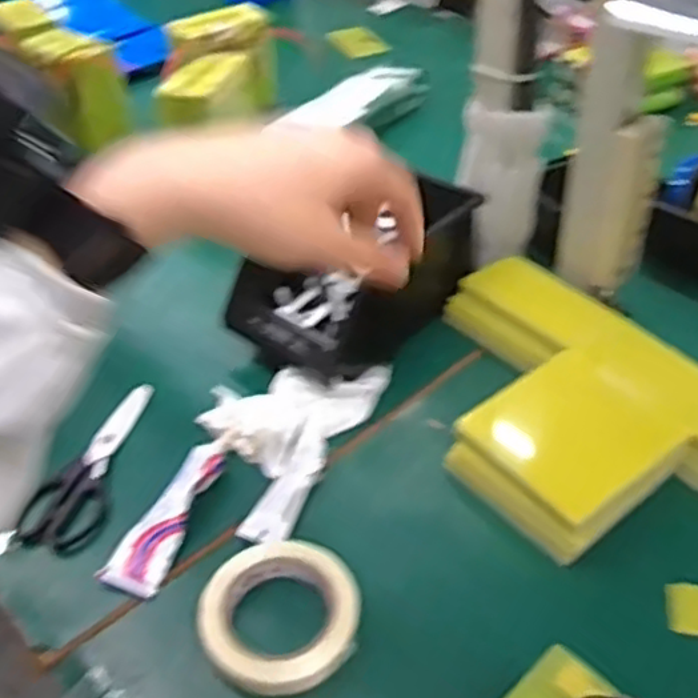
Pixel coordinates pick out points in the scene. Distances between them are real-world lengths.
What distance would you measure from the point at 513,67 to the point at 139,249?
56.6 cm

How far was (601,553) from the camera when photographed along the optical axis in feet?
2.129

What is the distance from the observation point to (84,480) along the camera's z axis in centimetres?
70.9

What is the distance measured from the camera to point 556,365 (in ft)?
2.438

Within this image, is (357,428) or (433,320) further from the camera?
(433,320)

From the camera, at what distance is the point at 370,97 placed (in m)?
1.192

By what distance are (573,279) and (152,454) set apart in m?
0.454

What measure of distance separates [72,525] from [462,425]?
336mm

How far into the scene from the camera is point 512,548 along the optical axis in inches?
25.68

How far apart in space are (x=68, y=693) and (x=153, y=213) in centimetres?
41.0

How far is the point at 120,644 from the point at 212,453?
17.1 cm

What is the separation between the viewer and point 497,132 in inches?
32.13

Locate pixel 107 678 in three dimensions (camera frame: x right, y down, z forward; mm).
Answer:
(-170, 232, 578)

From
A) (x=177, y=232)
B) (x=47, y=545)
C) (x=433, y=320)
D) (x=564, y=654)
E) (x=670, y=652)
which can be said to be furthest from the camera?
(x=433, y=320)

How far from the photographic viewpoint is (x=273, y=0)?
1608 mm

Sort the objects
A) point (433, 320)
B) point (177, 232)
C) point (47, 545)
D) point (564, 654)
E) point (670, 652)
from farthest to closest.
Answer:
point (433, 320)
point (47, 545)
point (670, 652)
point (564, 654)
point (177, 232)

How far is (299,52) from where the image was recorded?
1.427 m

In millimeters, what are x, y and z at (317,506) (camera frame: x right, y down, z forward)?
(-26, 131, 677)

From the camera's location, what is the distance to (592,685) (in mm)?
493

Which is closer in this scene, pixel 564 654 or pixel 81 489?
pixel 564 654

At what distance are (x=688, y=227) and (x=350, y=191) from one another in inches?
26.32

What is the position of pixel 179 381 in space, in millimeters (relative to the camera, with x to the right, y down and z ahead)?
(-169, 32, 813)

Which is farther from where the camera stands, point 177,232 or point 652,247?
point 652,247
